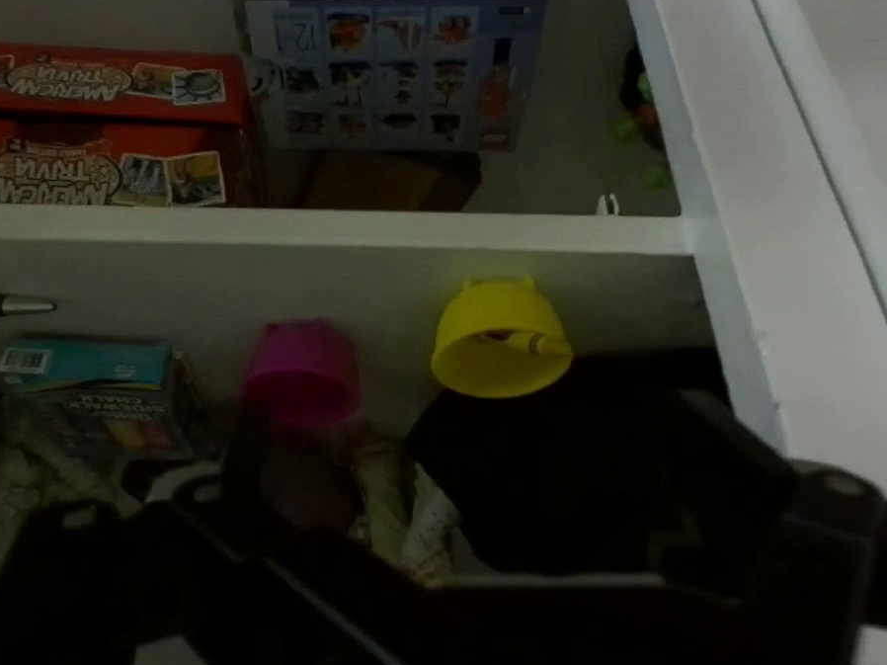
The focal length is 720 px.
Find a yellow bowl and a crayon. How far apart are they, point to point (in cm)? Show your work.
Yellow bowl: pixel (497, 309), depth ~ 30.2 cm
Crayon: pixel (535, 343), depth ~ 29.7 cm
Difference in the image plane ~ 2.0 cm
Depth difference = 30.2 - 29.7 = 0.5 cm
Straight-line distance = sqrt(difference in the image plane**2 + depth difference**2) = sqrt(2.0**2 + 0.5**2) = 2.1 cm
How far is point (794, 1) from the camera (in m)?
0.32
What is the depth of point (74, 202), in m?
0.52
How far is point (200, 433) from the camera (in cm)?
41.7
